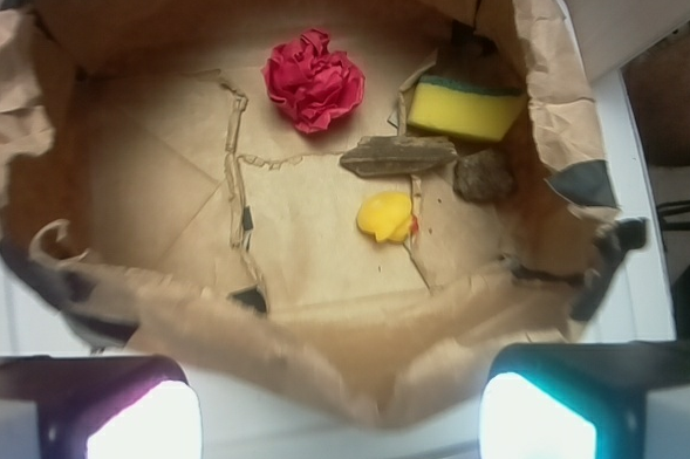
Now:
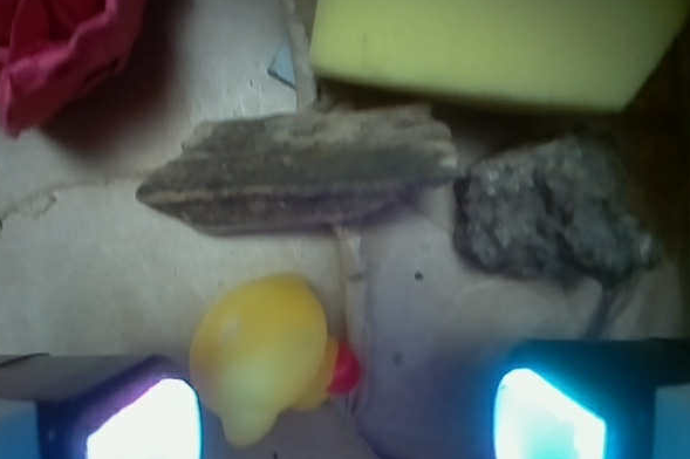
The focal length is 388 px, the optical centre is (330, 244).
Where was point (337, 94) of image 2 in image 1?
[413, 131]
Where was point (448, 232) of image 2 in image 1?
[450, 184]
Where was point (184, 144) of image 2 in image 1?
[358, 143]
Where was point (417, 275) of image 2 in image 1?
[439, 200]
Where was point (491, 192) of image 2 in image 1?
[465, 166]
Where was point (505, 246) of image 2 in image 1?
[470, 185]
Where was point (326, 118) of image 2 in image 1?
[412, 138]
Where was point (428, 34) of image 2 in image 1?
[448, 115]
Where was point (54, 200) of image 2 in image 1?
[302, 159]
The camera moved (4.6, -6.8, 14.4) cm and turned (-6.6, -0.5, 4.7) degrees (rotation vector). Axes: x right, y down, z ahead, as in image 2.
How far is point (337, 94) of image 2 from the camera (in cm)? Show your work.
Match in image 1: (413, 131)
Lens distortion: small
Corrected for the turn = (413, 131) rotated by (6.6, 0.5, -4.7) degrees = (408, 73)
Shift in x = 408 - 337 = 71 px
Pixels from centre = 408 - 330 = 78 px
Depth = (focal length * move right - pixels from centre * move ahead) / shift = (388 * 4.6 - 78 * 14.4) / 71 = (1784.8 - 1123.2) / 71 = 661.6 / 71 = 9.3 cm
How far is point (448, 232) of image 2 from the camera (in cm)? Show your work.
Match in image 1: (450, 184)
Lens distortion: small
Corrected for the turn = (450, 184) rotated by (6.6, 0.5, -4.7) degrees = (450, 127)
Shift in y = 127 - 232 = -105 px
Pixels from centre = 127 - 244 = -117 px
Depth = (focal length * move down - pixels from centre * move ahead) / shift = (388 * (-6.8) - (-117) * 14.4) / (-105) = (-2638.4 - (-1684.8)) / (-105) = -953.6 / (-105) = 9.1 cm
